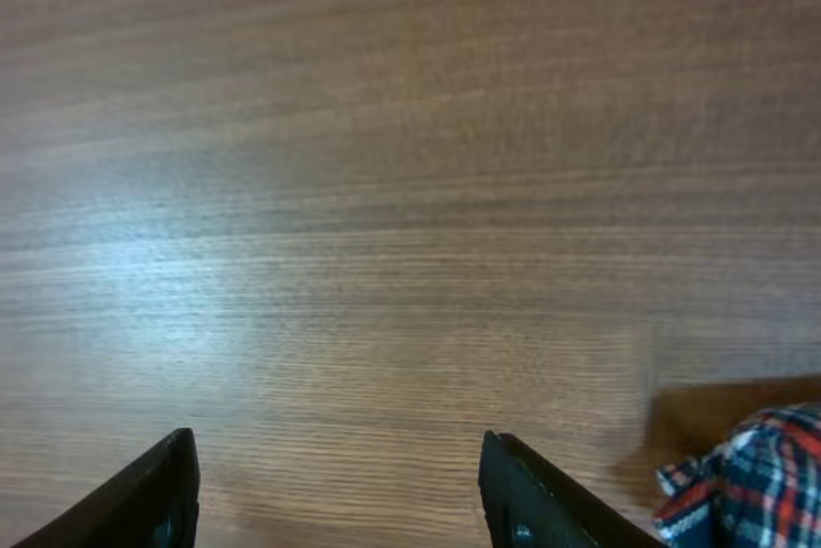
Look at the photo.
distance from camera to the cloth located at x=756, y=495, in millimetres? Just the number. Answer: 182
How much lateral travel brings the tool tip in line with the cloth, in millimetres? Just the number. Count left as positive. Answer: -151
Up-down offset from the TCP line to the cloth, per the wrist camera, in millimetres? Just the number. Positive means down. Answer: 80
